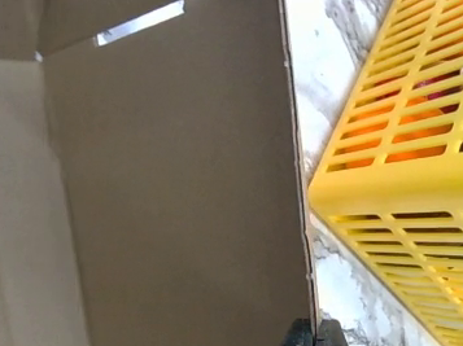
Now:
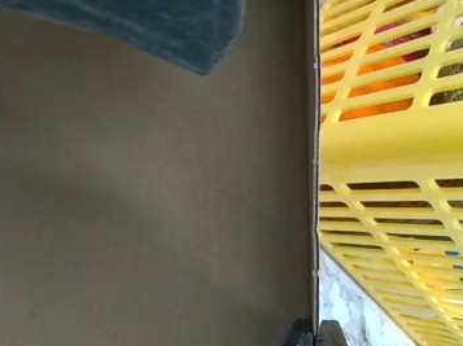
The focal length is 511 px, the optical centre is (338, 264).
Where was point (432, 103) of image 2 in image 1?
[462, 149]
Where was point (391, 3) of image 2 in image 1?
[425, 62]
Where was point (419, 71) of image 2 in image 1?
[451, 123]
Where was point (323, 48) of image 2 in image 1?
[366, 100]
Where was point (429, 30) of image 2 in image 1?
[459, 88]
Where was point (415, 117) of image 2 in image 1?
[447, 161]
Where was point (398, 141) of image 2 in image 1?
[435, 181]
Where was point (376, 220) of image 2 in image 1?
[416, 243]
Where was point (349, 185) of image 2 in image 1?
[393, 215]
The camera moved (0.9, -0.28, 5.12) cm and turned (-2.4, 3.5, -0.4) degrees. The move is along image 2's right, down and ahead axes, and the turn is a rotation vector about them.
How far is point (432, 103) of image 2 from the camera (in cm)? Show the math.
Same point in image 1: (462, 149)
Lens distortion: small
Corrected for the turn = (462, 149) rotated by (2.4, -3.5, 0.4) degrees = (431, 129)
Disparity in y = 129 - 103 = 26 px
Pixels from centre = 129 - 264 = -135 px
Depth = (focal length · move down - pixels from centre · move ahead) / disparity = (511 · (-0.28) - (-135) · 5.12) / 26 = (-143.08 - (-691.2)) / 26 = 548.12 / 26 = 21.1 cm
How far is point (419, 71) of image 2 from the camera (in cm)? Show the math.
Same point in image 1: (451, 123)
Lens distortion: small
Corrected for the turn = (451, 123) rotated by (2.4, -3.5, 0.4) degrees = (421, 102)
Disparity in y = 102 - 71 = 31 px
Pixels from centre = 102 - 264 = -162 px
Depth = (focal length · move down - pixels from centre · move ahead) / disparity = (511 · (-0.28) - (-162) · 5.12) / 31 = (-143.08 - (-829.44)) / 31 = 686.36 / 31 = 22.1 cm
